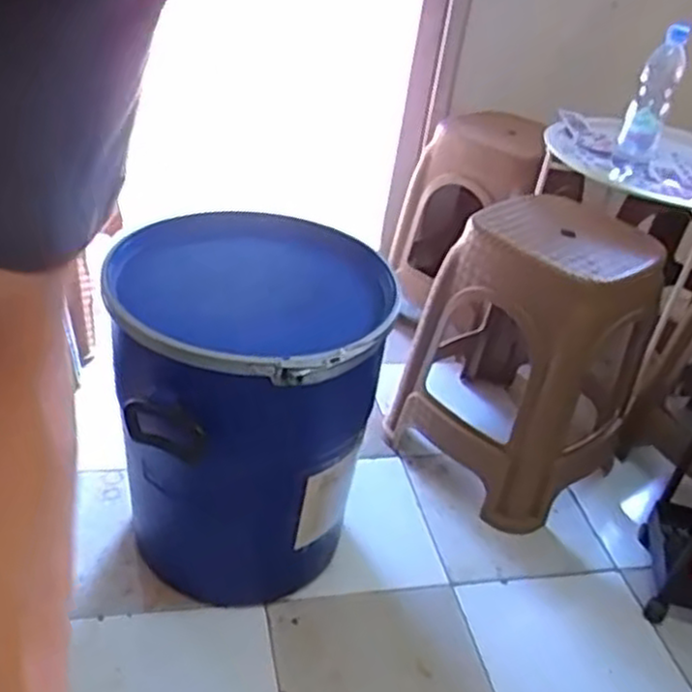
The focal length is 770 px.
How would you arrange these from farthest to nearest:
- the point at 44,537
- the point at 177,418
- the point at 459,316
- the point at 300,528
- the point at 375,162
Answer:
the point at 375,162
the point at 459,316
the point at 300,528
the point at 177,418
the point at 44,537

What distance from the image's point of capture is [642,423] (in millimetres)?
1402

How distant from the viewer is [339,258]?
104.2 cm

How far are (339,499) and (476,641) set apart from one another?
28.9 cm

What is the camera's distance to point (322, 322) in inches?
40.02

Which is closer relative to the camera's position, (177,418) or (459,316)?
(177,418)

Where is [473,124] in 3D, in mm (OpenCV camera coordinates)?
(279, -483, 1717)

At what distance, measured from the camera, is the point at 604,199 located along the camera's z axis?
62.17 inches

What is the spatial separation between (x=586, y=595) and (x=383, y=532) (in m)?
0.33

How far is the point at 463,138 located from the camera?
5.535 feet

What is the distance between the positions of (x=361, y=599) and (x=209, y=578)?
0.23 m

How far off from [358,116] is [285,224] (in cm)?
81.8

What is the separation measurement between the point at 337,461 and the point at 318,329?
17.4cm

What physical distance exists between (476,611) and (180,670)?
1.446ft

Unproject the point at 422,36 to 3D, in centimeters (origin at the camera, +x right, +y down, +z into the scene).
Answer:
(16.0, -64.9, 165.8)

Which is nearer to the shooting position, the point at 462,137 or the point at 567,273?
the point at 567,273

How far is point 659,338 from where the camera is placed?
4.829ft

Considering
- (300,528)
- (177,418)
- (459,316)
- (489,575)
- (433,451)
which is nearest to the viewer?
(177,418)

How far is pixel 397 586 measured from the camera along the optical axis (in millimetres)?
1170

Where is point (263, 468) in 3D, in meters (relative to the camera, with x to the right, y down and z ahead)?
(-0.103, 0.154, 0.952)

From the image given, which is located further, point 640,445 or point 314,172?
point 314,172

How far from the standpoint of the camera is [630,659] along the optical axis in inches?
43.01

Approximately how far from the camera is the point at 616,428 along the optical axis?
138.3 centimetres
